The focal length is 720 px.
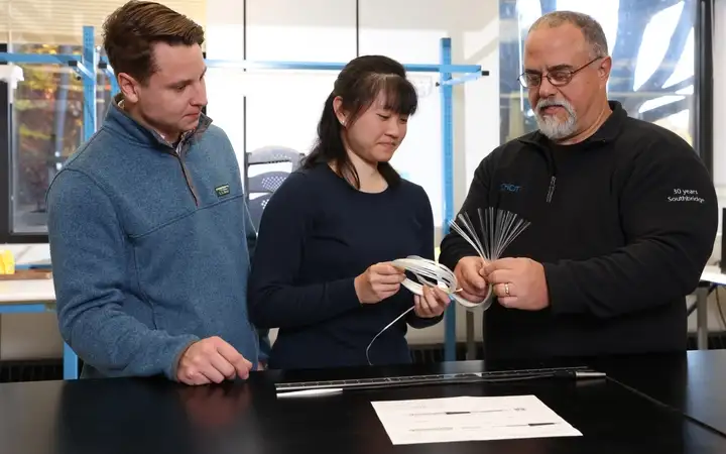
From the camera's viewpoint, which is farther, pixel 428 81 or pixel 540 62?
pixel 428 81

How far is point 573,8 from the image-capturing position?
4609 mm

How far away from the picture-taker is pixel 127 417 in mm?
1007

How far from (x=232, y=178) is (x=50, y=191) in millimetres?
389

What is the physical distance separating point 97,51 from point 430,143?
2.01m

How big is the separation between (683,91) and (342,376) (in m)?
4.26

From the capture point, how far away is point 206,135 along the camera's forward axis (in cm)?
158

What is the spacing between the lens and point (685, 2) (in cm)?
472

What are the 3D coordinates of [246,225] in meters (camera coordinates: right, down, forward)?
(-0.27, 0.00, 1.64)

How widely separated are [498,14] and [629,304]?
3.47 m

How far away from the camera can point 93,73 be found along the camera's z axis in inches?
132

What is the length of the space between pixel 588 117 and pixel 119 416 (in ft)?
3.86

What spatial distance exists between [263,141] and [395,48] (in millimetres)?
1004

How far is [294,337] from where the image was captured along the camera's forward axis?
4.96 ft

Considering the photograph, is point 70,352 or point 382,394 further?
point 70,352

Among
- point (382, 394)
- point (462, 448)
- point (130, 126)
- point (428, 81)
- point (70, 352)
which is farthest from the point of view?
point (428, 81)

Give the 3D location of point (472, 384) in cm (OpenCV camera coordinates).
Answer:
(18, 26, 117)

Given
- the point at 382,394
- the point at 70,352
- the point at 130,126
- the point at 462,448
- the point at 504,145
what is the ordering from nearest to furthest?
1. the point at 462,448
2. the point at 382,394
3. the point at 130,126
4. the point at 504,145
5. the point at 70,352

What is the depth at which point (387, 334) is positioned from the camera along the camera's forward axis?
1.55 meters

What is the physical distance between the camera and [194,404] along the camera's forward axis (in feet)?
3.52

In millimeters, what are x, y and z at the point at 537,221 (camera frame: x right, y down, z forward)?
(391, -12, 1600)

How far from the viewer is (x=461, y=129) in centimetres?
446

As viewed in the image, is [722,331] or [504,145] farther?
[722,331]
